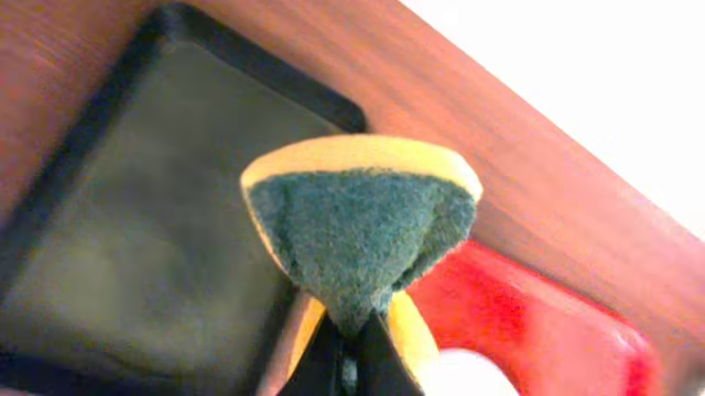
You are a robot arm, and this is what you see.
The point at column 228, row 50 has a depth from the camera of 0.30 meters.
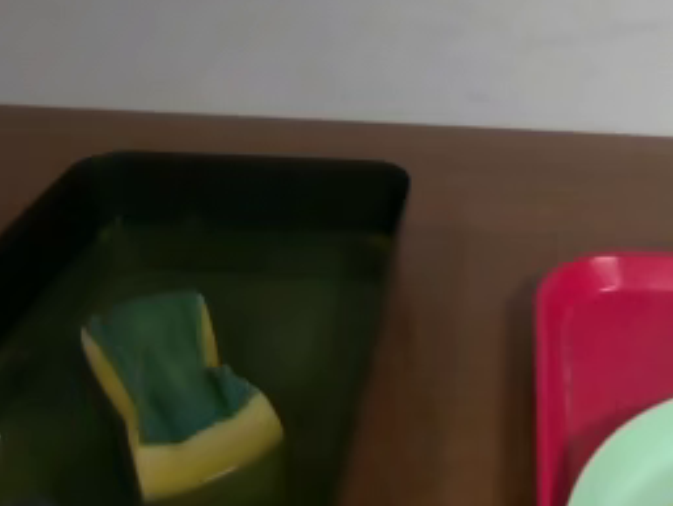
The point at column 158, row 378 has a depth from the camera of 0.35 meters.
